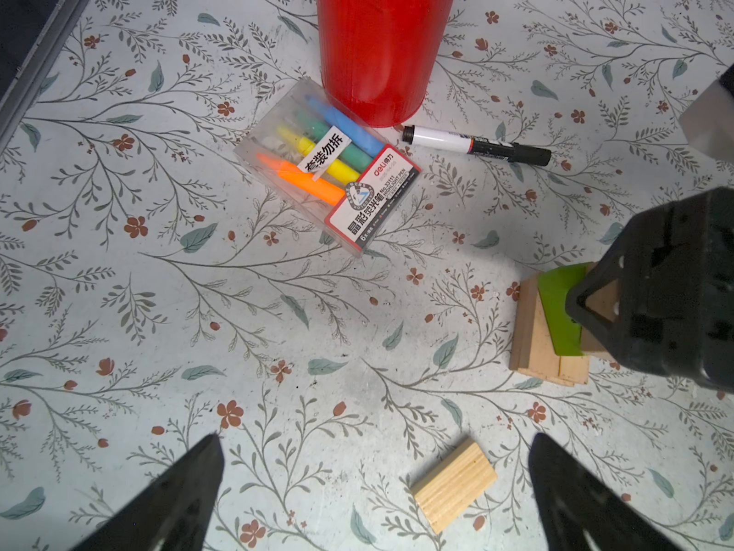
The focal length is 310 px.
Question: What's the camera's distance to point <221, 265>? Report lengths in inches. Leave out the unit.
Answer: 10.4

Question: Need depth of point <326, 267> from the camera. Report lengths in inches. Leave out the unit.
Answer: 10.6

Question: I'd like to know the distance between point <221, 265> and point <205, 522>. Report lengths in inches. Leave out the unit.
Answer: 8.1

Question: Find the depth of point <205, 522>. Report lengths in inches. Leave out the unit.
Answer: 3.4

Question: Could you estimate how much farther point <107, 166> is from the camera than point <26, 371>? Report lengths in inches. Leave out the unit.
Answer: 1.5

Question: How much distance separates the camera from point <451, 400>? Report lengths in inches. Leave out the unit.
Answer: 10.0

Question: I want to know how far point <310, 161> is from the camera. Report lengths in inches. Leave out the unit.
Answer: 10.6

